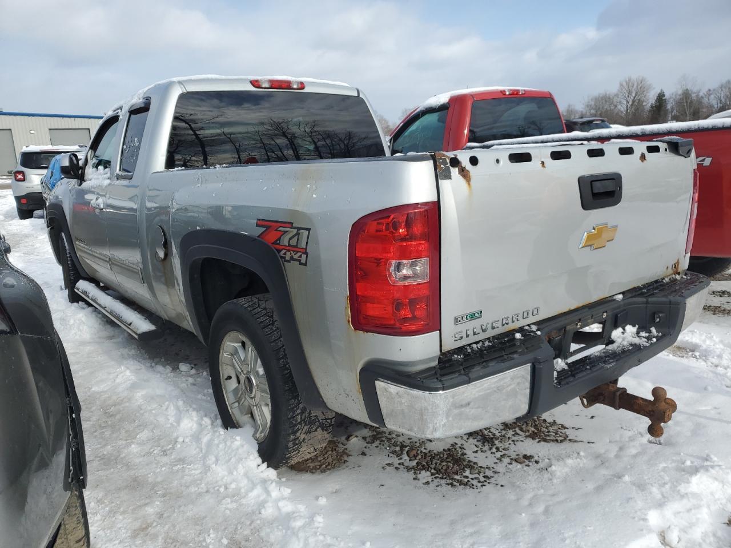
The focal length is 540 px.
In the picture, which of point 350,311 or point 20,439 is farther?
point 350,311

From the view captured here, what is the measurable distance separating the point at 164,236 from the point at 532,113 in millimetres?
4558

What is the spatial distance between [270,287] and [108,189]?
2.33 m

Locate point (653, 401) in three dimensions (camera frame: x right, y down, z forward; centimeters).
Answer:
(132, 58, 245)

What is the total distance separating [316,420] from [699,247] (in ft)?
10.9

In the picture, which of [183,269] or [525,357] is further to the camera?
[183,269]

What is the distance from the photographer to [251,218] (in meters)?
2.35

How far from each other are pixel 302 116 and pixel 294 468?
2.37m

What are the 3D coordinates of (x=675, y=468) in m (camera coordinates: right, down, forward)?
(1.45, 0.91, 2.51)

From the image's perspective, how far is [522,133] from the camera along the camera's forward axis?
6004 mm

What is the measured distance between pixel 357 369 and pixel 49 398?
3.30ft

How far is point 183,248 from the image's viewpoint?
290 cm

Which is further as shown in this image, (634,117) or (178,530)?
(634,117)

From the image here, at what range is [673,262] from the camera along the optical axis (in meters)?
2.91

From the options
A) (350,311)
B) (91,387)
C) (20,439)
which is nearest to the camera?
(20,439)

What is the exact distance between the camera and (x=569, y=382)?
2195 millimetres

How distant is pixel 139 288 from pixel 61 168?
5.37 feet

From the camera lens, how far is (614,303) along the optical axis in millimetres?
2527

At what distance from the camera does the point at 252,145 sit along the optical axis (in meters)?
3.55

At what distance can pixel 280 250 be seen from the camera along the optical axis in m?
2.19

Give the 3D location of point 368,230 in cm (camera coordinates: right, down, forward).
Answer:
(1, -15, 184)

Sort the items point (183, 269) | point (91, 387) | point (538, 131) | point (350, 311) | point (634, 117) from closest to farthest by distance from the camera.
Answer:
point (350, 311), point (183, 269), point (91, 387), point (538, 131), point (634, 117)

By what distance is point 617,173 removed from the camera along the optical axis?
7.81 ft
